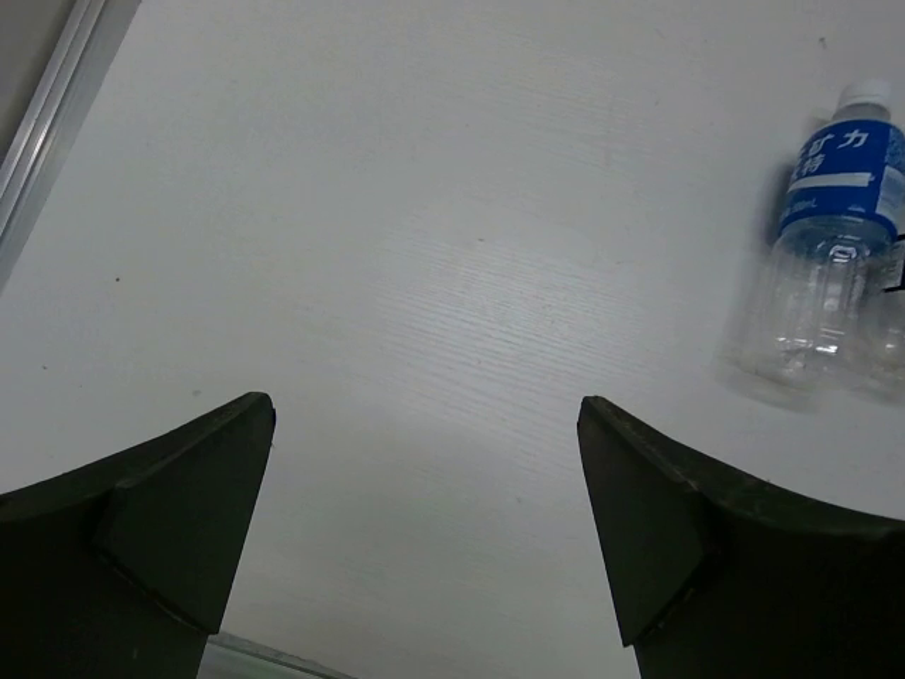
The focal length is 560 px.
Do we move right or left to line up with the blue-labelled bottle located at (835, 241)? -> Pretty sure it's right.
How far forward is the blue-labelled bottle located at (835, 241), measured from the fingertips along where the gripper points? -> 19.2 cm ahead.
